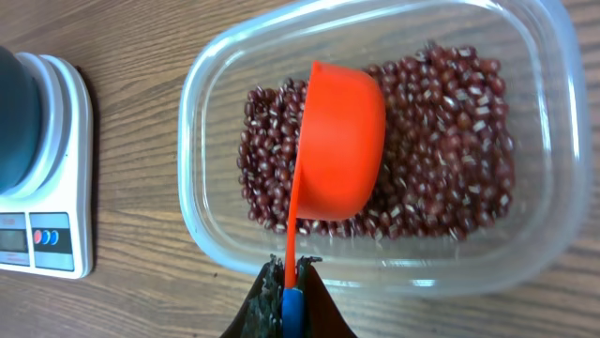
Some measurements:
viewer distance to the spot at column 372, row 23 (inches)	7.5
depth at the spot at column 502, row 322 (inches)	6.0
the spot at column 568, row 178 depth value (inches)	5.7
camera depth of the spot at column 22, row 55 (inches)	11.1
